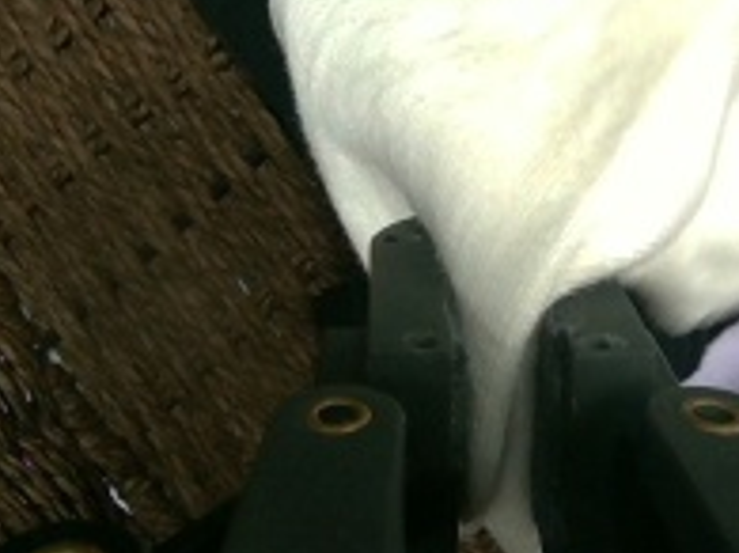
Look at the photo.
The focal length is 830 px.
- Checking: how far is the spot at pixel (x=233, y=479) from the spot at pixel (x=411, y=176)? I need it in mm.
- Around 109 mm
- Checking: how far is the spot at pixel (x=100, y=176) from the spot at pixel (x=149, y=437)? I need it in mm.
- Around 62 mm
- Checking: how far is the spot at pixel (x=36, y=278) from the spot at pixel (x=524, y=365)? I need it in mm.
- Around 140 mm
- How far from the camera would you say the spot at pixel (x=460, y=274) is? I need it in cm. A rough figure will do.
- Around 10 cm
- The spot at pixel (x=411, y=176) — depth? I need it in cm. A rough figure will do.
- Around 11 cm
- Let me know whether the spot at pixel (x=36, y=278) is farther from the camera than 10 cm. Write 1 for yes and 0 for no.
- 1
